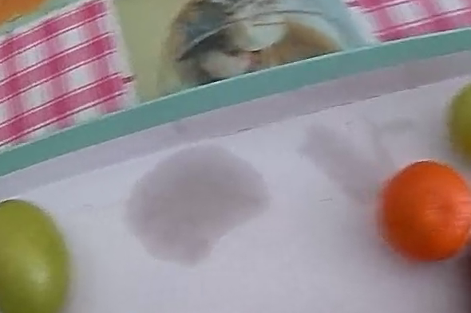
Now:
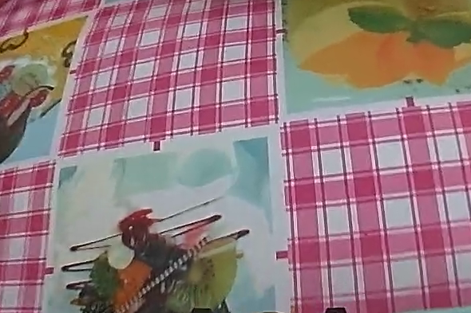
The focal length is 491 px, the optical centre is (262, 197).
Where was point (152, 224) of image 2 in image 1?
out of view
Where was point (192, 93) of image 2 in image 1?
out of view
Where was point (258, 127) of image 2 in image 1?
out of view
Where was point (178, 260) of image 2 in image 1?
out of view
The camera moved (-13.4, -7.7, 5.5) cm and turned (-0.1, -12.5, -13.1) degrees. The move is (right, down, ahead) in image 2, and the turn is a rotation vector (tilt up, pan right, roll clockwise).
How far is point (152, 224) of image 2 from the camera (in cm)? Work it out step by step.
Same point in image 1: out of view, so can't triangulate
Depth ~ 22.6 cm
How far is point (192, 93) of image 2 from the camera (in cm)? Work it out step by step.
Same point in image 1: out of view, so can't triangulate
Depth ~ 24.8 cm
